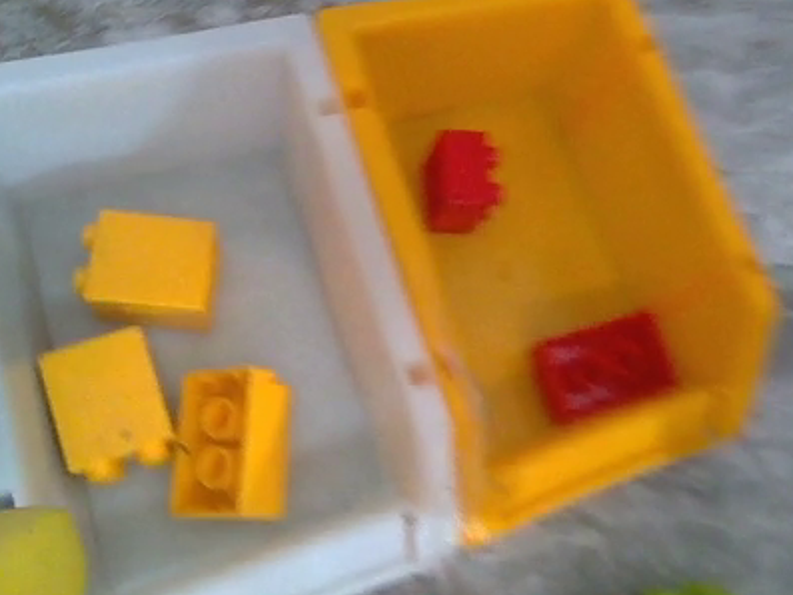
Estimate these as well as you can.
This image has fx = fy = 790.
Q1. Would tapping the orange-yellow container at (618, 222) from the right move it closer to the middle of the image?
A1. yes

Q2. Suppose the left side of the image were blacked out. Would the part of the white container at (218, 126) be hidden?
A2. yes

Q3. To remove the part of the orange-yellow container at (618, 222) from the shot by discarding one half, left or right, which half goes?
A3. right

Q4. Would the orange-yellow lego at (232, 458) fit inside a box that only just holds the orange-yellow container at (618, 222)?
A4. yes

